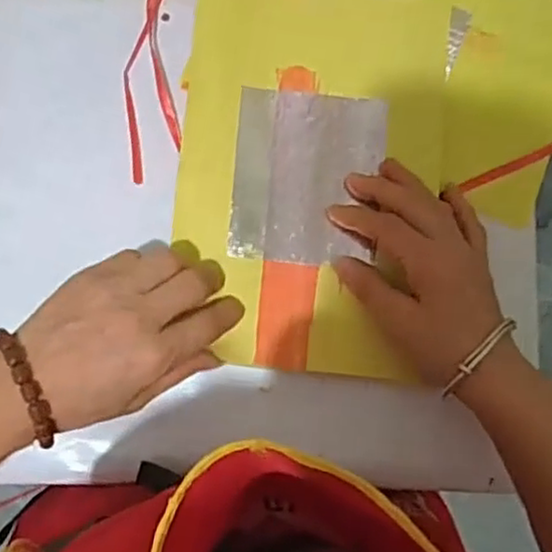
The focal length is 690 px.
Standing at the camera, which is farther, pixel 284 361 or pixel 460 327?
pixel 284 361

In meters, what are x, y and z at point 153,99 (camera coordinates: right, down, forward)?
(-0.076, -0.110, 0.425)

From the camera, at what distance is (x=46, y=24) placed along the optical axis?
0.428 metres

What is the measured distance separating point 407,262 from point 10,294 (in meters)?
0.238

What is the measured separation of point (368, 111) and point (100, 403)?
233 mm

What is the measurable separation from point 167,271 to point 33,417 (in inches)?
3.76

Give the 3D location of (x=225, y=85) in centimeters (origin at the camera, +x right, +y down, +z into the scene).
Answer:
(-3.1, -11.6, 41.8)

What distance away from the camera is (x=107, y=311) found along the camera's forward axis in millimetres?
334

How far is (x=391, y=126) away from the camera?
419mm

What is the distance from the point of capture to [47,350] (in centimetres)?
32.6

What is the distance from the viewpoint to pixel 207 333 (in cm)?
36.1

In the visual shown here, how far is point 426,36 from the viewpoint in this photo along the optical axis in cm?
42.9

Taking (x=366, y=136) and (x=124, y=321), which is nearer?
(x=124, y=321)

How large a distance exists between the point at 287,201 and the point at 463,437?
0.176 metres

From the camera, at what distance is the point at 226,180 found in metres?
0.410

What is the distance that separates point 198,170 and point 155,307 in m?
0.107

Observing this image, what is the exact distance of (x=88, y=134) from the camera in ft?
1.388

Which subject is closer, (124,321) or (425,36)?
(124,321)

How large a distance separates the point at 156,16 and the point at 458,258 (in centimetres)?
23.9

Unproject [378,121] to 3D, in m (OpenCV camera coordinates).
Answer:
(0.063, -0.094, 0.420)

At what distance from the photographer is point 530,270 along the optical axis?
434mm
